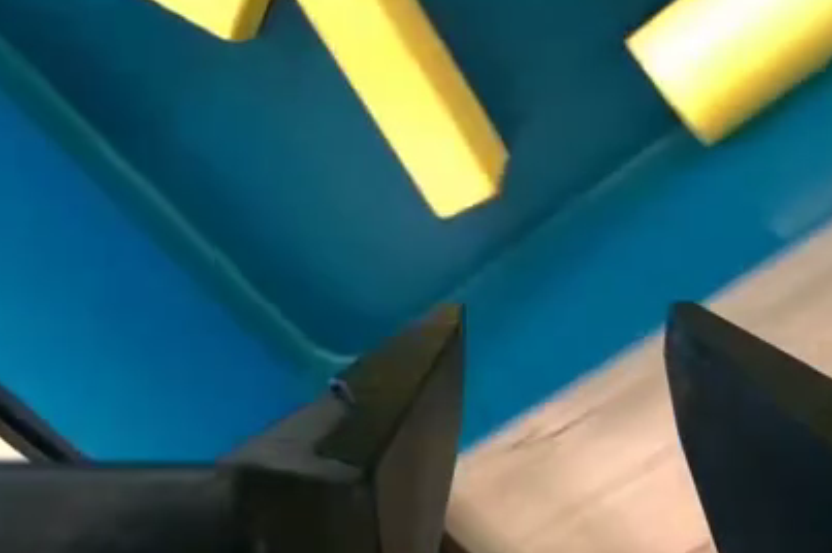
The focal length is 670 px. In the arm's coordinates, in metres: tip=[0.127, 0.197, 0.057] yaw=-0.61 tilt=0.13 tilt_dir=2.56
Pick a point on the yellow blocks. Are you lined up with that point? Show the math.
Yellow blocks: pixel (401, 75)
Going straight down, the gripper lands at: (590, 203)
Offset right in the image ≈ -0.040 m
Offset up in the image ≈ 0.036 m
Image right, in the arm's axes = (cos(yaw), sin(yaw)) = (cos(-0.61), sin(-0.61)) = (0.820, -0.573)
Image up, in the arm's axes = (-sin(yaw), cos(yaw)) = (0.573, 0.820)
Move = offset right × image right + offset up × image up = -0.040 × (0.820, -0.573) + 0.036 × (0.573, 0.820) = (-0.012, 0.052) m
Target = tip + move = (0.127, 0.197) + (-0.012, 0.052) = (0.115, 0.249) m
Length of the move = √((-0.012)² + 0.052²) = 0.053 m
Lined up (within 0.02 m)? 0.053 ≥ 0.02, so no
